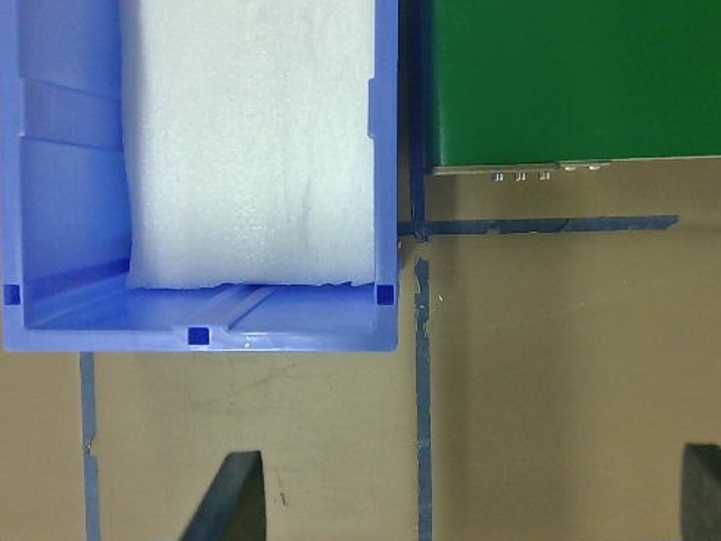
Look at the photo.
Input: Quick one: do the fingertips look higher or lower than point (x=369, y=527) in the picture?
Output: The fingertips are higher in the picture.
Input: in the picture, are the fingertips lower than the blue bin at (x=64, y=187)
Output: Yes.
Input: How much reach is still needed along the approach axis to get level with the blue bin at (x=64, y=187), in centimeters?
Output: Around 23.2 cm to go.
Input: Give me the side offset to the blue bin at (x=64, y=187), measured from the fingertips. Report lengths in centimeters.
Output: From here, 21.2 cm to the left.
